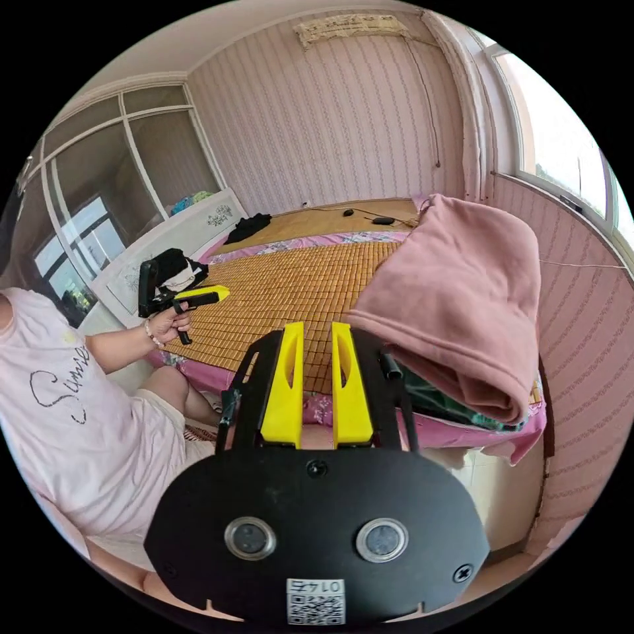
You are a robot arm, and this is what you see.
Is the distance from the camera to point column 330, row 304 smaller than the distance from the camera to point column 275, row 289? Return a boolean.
True
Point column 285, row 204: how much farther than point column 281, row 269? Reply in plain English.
Seen from the camera, point column 285, row 204 lies further off than point column 281, row 269 by about 28.8 inches.
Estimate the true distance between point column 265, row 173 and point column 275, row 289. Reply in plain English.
From point column 265, row 173 to point column 275, row 289 it is 53.9 inches.
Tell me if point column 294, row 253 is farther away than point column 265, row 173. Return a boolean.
False
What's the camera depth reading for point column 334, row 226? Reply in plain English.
The distance between the lens and point column 334, row 226 is 39.3 inches.
